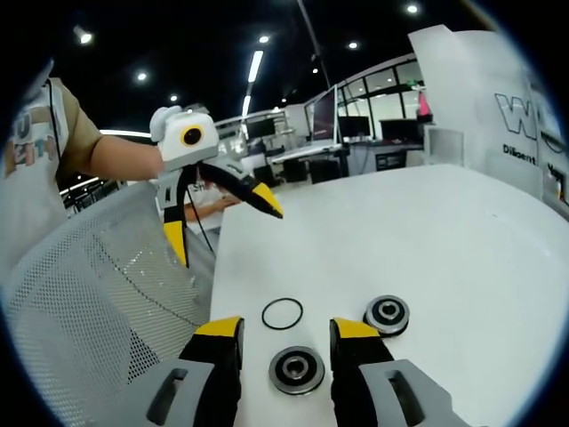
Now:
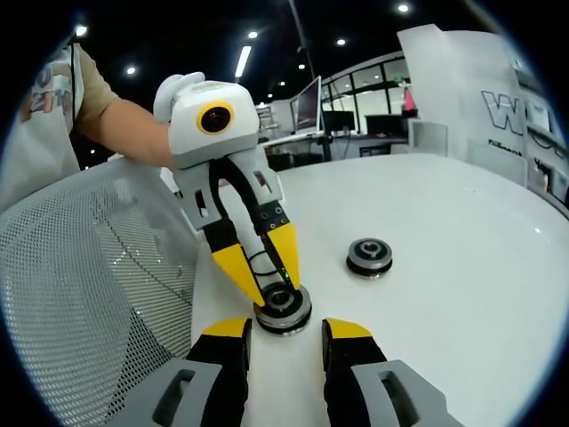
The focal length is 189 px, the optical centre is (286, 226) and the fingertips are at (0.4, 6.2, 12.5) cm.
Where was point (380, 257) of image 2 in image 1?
[397, 321]
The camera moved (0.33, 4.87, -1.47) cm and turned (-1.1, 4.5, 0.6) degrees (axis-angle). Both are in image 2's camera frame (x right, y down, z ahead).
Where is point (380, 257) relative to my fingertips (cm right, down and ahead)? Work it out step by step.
Same point in image 1: (397, 321)
Lens distortion: too large to triangulate
Depth by eye ≈ 14.6 cm
Right of the camera ≈ 8.0 cm
Down from the camera ≈ 2.7 cm
Offset = (right, down, depth) - fingertips = (8.0, 2.7, 14.6) - (0.4, 6.2, 12.5) = (7.6, -3.5, 2.1) cm
Between the fingers? no
